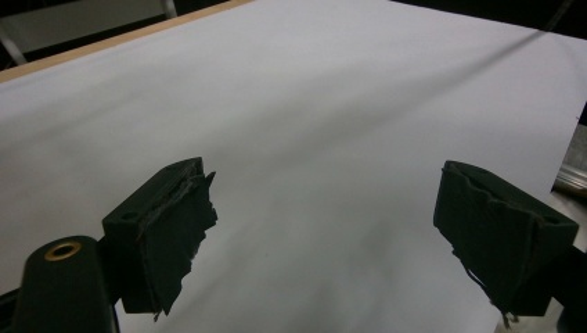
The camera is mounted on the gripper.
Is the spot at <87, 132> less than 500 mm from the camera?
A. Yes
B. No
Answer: A. Yes
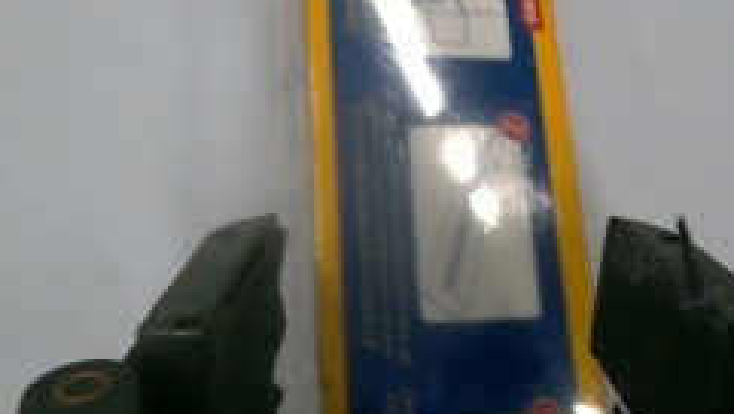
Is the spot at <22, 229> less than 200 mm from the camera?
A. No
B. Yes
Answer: B. Yes
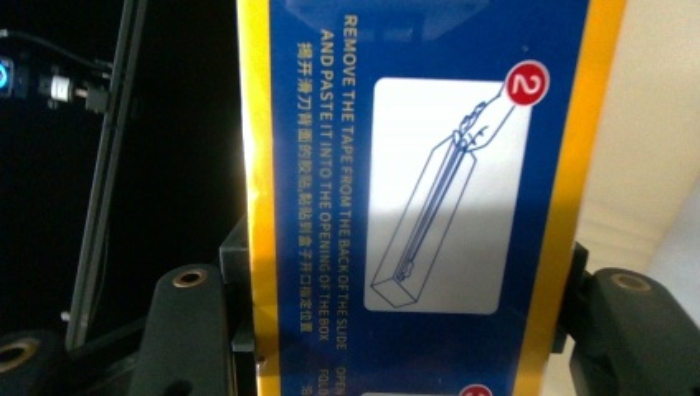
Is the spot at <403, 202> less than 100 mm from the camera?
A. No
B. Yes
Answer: B. Yes
